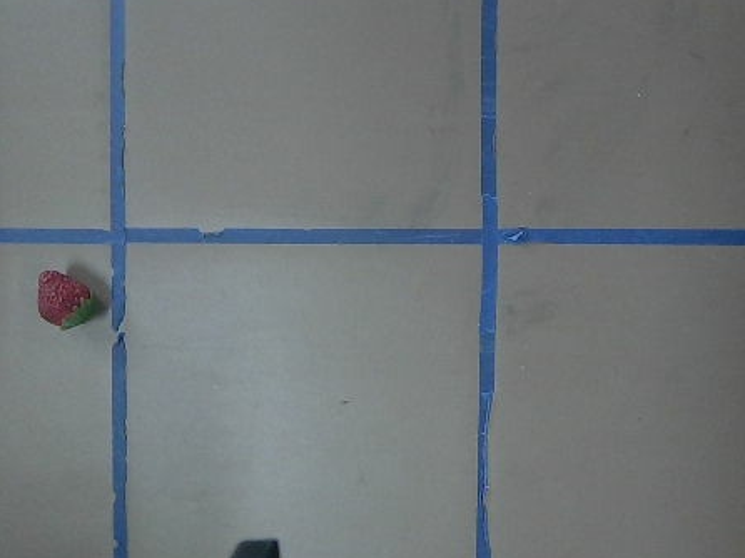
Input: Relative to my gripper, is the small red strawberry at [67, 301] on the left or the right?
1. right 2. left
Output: 2
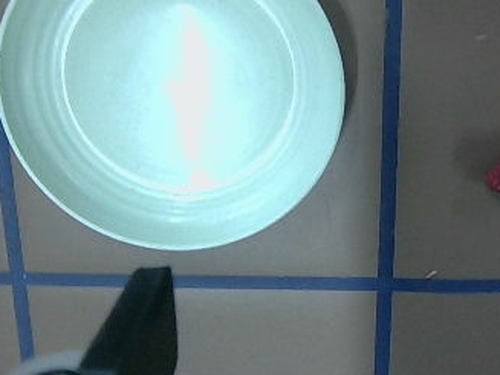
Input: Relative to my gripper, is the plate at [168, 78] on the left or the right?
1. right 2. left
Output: 2
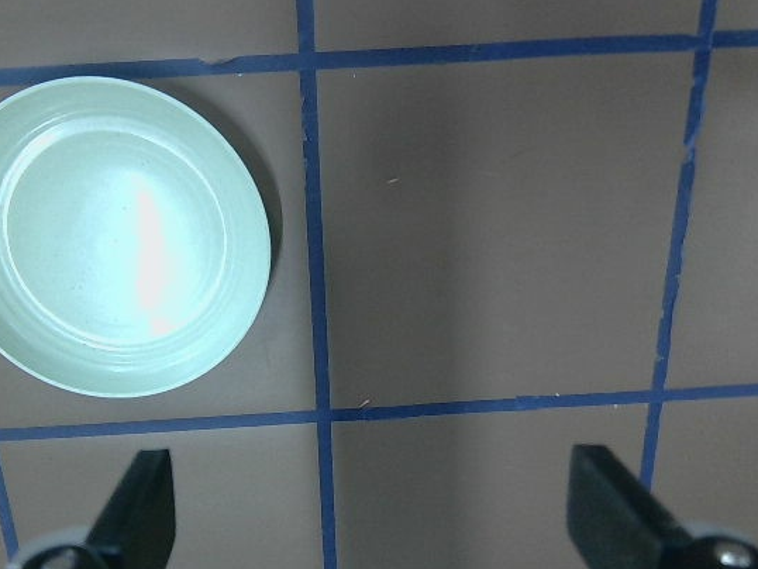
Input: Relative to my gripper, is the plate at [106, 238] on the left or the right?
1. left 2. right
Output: 1
